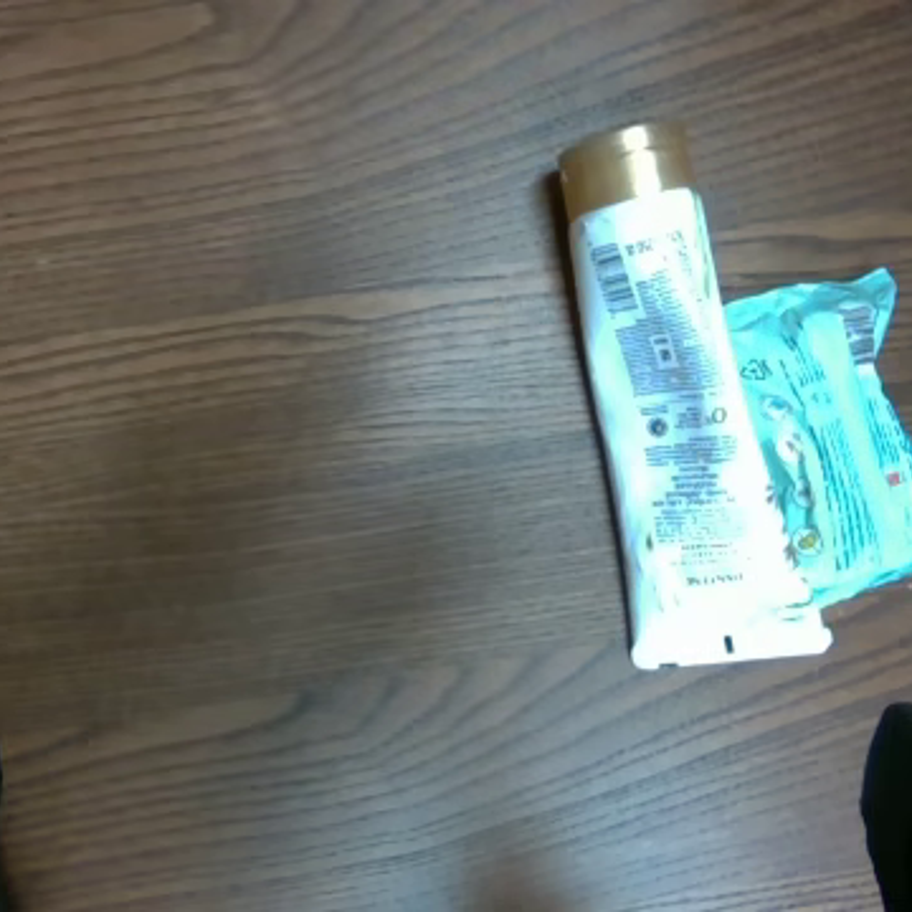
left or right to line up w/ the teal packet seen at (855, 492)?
right
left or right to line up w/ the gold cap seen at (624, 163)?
right
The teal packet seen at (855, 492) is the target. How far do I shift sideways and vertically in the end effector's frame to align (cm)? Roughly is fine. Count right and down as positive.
(17, 8)
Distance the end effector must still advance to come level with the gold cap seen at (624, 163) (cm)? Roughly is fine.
24
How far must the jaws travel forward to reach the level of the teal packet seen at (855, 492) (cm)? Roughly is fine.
21
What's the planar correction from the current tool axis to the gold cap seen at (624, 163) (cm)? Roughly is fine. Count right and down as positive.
(7, -4)
